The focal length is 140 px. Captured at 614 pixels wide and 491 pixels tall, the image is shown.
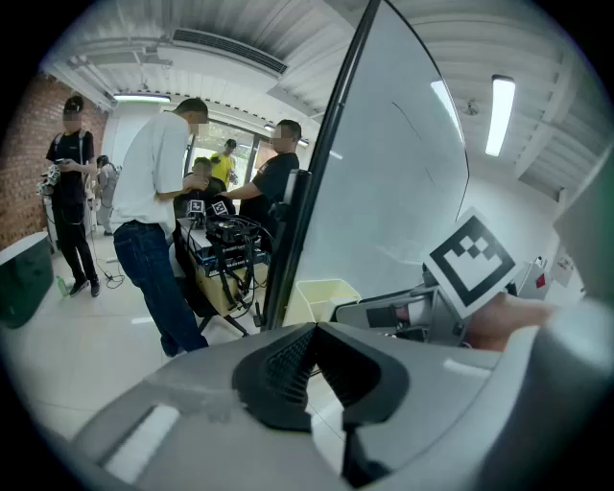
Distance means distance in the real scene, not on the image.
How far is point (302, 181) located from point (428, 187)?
0.42 meters

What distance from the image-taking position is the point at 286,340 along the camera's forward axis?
0.07 metres

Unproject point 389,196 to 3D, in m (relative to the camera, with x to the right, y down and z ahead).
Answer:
(0.171, -0.105, 0.275)

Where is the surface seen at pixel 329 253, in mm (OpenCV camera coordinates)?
(39, 15, 263)

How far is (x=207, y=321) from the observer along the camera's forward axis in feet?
3.10

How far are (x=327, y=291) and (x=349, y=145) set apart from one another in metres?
0.27

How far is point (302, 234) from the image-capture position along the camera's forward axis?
0.701ft

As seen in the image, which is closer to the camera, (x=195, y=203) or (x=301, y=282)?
(x=301, y=282)

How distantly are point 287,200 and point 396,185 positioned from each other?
0.816ft

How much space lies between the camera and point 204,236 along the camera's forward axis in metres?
0.68

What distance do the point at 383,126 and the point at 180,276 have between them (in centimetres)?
94.9

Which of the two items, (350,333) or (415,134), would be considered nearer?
(350,333)

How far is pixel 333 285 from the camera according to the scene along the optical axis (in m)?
0.29

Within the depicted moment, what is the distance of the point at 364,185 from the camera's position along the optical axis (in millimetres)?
235

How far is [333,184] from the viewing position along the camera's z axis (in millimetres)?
206

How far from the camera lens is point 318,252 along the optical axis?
0.812ft

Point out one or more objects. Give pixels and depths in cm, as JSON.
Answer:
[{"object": "box", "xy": [326, 293], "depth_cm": 29.1}]

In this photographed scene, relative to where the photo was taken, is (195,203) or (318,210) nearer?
(318,210)
